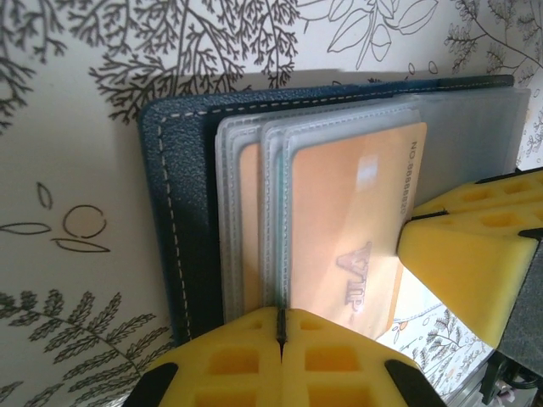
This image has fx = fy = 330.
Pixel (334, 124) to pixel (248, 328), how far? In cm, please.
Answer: 5.3 centimeters
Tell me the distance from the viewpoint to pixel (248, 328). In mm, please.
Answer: 78 millimeters
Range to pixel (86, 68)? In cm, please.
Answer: 5.7 centimeters
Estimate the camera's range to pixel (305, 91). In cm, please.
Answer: 8.4 centimeters
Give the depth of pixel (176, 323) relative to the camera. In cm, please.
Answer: 8.3 centimeters
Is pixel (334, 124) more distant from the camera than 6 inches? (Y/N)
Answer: N
